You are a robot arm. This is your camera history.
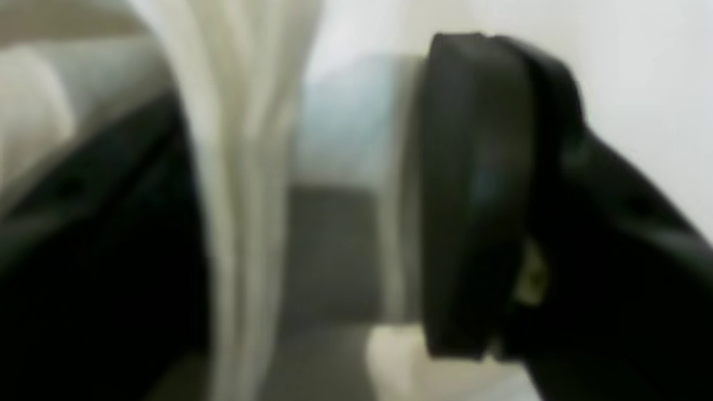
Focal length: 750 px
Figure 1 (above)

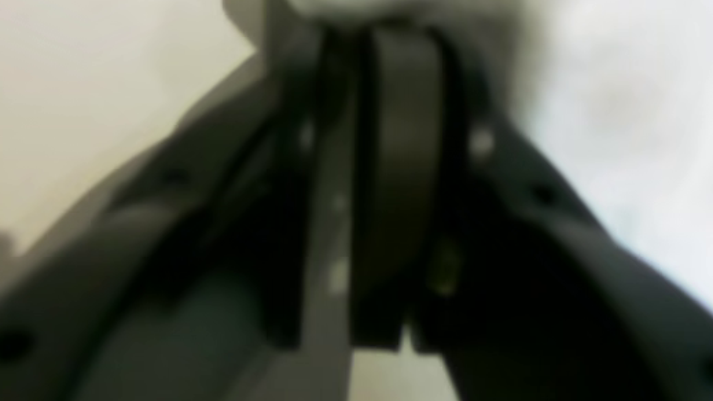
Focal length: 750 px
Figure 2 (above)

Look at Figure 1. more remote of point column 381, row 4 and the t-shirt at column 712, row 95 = the t-shirt at column 712, row 95
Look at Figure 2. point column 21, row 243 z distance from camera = 4.4 inches
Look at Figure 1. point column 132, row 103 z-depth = 4.3 inches
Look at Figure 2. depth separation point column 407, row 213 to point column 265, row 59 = 0.8 inches
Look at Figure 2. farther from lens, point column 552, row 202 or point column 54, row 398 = point column 552, row 202
